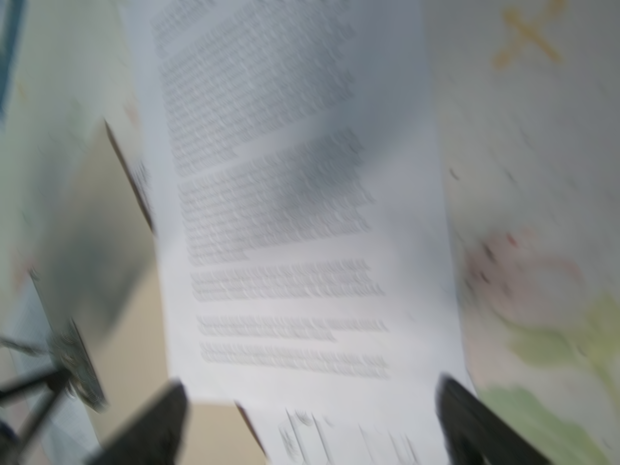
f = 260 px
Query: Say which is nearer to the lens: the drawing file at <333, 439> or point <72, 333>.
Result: the drawing file at <333, 439>
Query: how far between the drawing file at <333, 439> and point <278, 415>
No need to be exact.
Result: approximately 41 mm
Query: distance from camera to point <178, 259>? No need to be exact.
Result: approximately 211 mm
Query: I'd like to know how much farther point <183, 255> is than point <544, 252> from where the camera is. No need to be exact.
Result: approximately 103 mm
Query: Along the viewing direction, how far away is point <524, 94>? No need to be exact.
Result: approximately 104 mm
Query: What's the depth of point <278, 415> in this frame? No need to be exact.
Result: approximately 175 mm
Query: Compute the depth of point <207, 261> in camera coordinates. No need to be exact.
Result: approximately 195 mm
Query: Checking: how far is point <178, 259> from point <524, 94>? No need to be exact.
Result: approximately 229 mm
